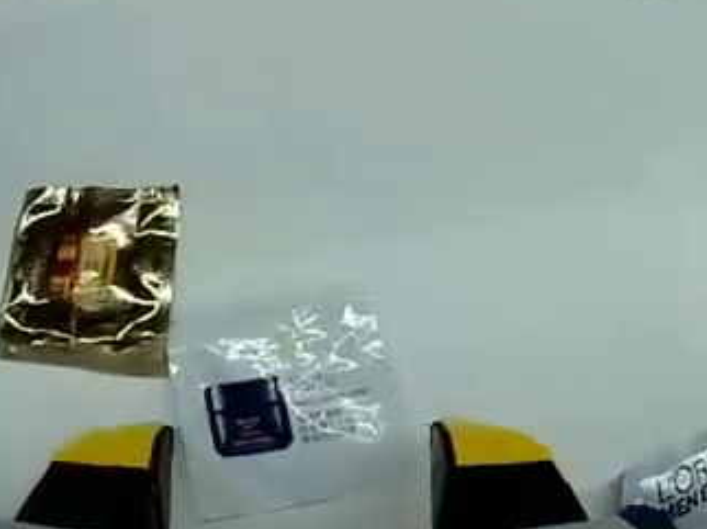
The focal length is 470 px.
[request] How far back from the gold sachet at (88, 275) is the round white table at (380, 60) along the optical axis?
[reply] ~2.2 inches.
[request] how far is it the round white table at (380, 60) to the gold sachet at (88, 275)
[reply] ~5.9 inches.
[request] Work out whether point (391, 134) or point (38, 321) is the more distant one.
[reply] Point (391, 134).
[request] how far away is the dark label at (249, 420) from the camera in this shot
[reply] ~5.1 inches.
